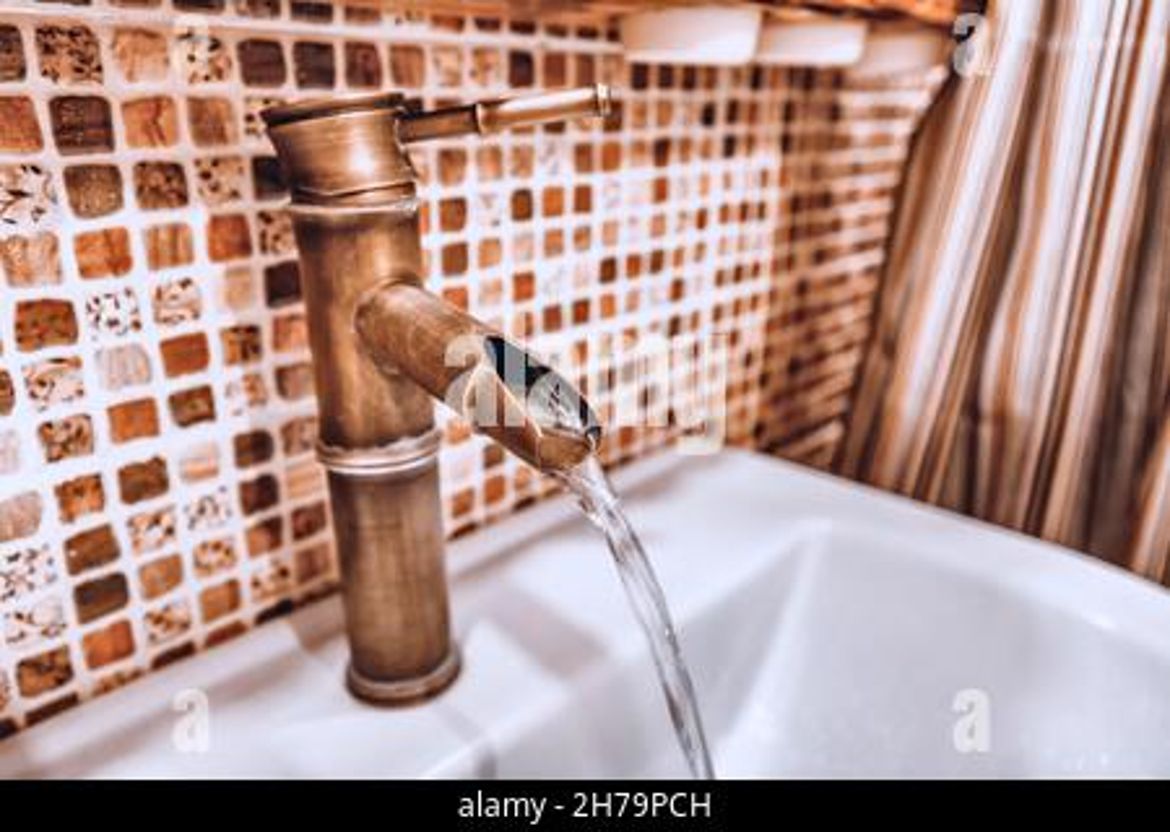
Query: Where along the depth axis is the bamboo-style faucet body, counting from the camera, in m? Number only.
Result: 0.382
Query: If I'm looking through this camera, how far away is the faucet lever, in m? Number only.
Result: 0.367
Query: Depth to point 1106,425, please. Give it in m. Number only.
Result: 0.576
Query: How far off is the faucet base from whoever took this picture, in m? Number only.
Result: 0.453
